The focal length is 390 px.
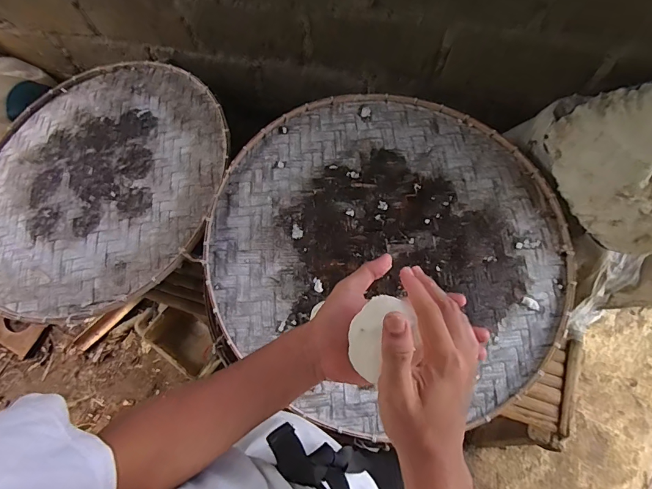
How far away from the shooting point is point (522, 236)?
2.676ft

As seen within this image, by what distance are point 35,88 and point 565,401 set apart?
1.617 metres

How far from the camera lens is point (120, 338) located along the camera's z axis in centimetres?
137.5

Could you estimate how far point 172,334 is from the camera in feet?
4.375

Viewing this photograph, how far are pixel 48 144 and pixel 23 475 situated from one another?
952 mm

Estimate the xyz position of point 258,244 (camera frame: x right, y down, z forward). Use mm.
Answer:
(-140, 1, 788)

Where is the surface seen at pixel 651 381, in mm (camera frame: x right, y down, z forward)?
(1068, 454, 1388)

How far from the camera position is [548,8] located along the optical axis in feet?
2.502

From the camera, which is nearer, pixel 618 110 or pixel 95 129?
pixel 618 110

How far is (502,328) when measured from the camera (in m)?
0.756

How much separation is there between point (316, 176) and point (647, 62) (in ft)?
2.266

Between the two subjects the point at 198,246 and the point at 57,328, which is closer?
the point at 198,246

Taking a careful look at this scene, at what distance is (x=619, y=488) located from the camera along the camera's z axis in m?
1.289

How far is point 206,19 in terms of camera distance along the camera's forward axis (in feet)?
3.111

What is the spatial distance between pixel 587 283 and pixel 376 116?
22.95 inches

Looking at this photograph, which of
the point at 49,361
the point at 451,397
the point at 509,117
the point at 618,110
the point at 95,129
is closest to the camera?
the point at 451,397

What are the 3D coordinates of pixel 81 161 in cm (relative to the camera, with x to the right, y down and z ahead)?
(-58.9, -19.9, 88.7)

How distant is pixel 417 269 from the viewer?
381 millimetres

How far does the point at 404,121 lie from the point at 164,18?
25.79 inches

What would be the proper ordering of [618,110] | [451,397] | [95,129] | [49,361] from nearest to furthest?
[451,397], [618,110], [95,129], [49,361]

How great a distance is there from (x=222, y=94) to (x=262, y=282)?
73.4 centimetres

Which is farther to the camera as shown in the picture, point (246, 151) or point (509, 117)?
point (509, 117)

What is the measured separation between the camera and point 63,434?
30.4 centimetres
